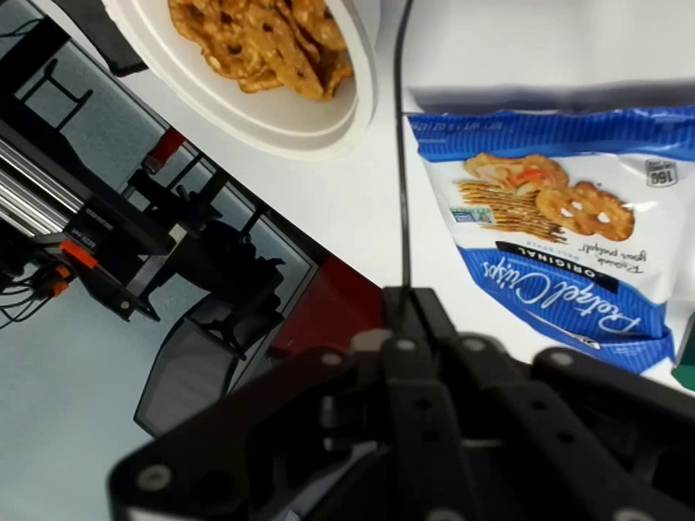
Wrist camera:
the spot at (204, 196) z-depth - 24.4 in
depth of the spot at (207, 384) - 74.2 in
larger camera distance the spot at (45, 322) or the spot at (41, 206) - the spot at (45, 322)
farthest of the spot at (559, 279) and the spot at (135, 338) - the spot at (135, 338)
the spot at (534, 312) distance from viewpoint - 13.5 in
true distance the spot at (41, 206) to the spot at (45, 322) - 79.1 in
